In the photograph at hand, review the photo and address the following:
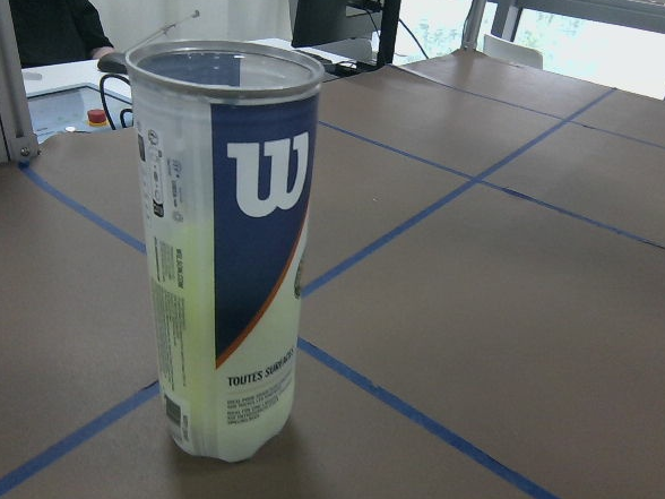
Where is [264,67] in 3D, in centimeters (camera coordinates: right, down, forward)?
(-3.0, -7.9, 23.0)

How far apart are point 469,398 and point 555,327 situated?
12.6cm

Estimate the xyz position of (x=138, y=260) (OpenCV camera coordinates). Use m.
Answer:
(-0.166, 0.010, 0.451)

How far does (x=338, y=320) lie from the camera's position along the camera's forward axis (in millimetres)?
412

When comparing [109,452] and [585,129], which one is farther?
[585,129]

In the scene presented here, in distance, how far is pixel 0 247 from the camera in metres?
0.448

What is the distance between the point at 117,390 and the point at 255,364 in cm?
12.2

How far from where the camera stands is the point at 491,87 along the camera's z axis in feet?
3.594

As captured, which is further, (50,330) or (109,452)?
(50,330)

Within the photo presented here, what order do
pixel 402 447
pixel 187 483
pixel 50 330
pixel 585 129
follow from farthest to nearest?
pixel 585 129
pixel 50 330
pixel 402 447
pixel 187 483

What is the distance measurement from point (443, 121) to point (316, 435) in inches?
26.36

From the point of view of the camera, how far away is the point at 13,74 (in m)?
0.539

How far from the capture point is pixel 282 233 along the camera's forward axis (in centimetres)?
22.9

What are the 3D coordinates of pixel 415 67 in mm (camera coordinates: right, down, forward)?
(184, -403, 1168)

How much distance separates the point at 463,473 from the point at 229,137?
0.772 ft

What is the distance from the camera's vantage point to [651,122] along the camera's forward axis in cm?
100.5

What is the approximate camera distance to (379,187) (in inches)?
24.75

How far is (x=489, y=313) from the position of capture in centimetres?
44.0

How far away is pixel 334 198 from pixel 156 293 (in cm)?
35.8

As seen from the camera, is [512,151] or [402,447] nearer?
[402,447]

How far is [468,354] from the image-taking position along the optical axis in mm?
395

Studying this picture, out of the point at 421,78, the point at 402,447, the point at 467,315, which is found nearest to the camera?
the point at 402,447

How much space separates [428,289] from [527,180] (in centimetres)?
31.7
